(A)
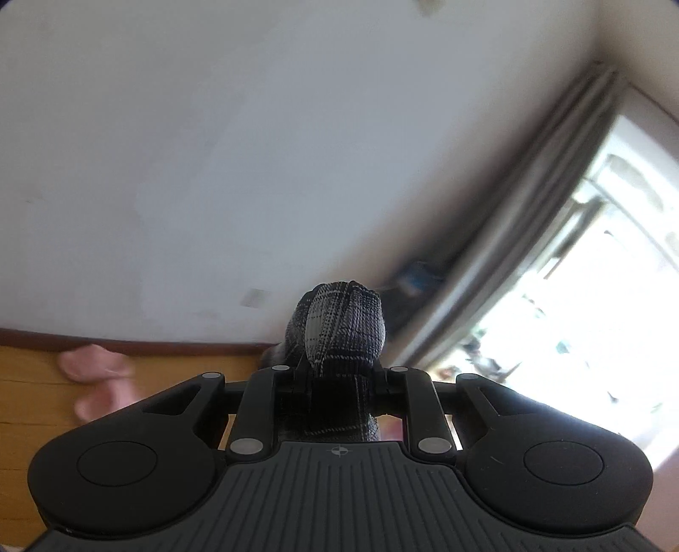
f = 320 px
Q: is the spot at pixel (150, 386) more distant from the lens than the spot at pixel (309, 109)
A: yes
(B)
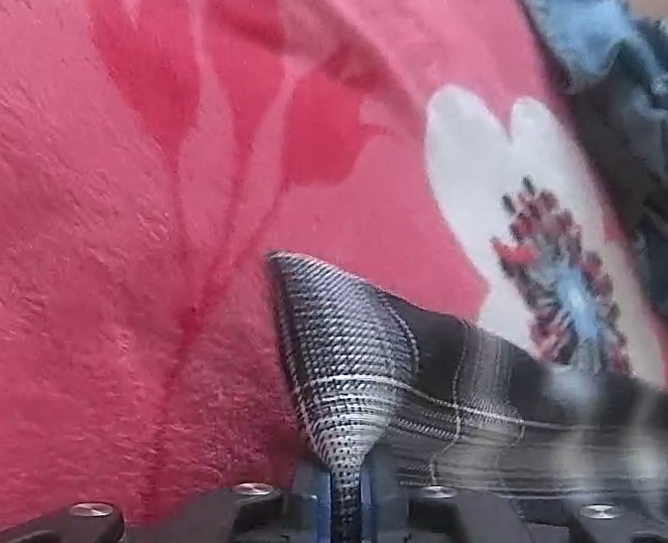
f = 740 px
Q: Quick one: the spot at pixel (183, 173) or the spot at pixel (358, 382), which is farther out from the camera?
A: the spot at pixel (183, 173)
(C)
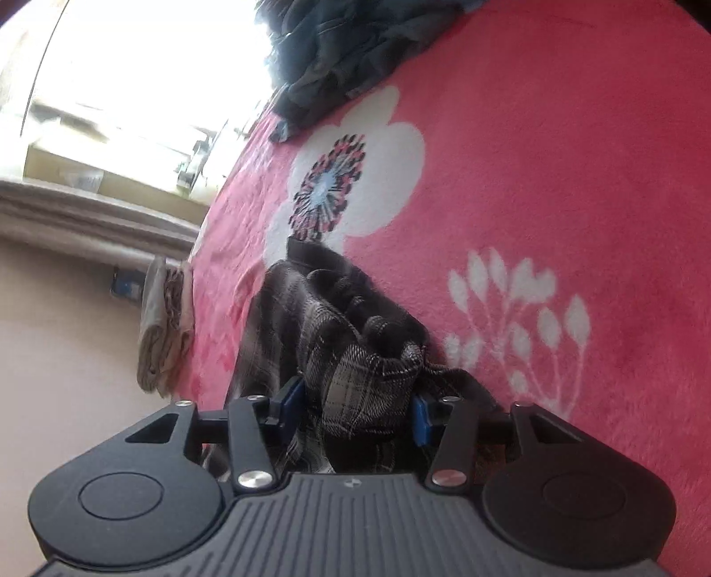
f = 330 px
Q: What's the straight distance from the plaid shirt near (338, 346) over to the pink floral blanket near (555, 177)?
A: 0.129 meters
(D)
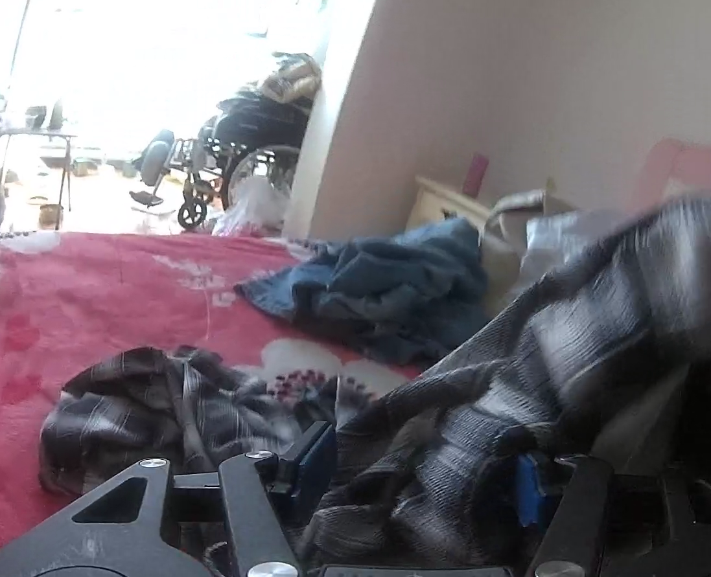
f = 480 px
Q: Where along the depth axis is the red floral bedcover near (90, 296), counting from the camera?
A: 0.553 meters
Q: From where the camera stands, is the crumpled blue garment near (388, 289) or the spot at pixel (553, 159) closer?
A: the crumpled blue garment near (388, 289)
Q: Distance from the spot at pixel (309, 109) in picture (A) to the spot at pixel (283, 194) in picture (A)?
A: 0.249 meters
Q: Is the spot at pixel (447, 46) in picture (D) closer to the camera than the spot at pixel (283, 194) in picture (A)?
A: no
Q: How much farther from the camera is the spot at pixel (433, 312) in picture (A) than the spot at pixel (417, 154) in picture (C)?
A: 1.221 meters
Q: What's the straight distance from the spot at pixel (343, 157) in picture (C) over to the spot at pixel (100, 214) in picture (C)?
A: 1.617 meters
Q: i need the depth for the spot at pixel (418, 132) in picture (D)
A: 1.816 meters
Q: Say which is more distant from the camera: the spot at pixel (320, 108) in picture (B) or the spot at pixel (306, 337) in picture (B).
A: the spot at pixel (320, 108) in picture (B)
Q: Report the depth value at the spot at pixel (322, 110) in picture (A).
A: 0.712 meters
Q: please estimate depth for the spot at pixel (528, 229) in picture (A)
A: 1.343 meters
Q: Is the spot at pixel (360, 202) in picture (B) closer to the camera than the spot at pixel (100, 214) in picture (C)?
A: yes
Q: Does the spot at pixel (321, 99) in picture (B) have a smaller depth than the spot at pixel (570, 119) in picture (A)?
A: yes
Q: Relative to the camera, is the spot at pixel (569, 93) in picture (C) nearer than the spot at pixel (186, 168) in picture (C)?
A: yes
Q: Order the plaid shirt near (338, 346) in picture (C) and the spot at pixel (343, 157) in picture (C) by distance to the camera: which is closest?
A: the plaid shirt near (338, 346) in picture (C)
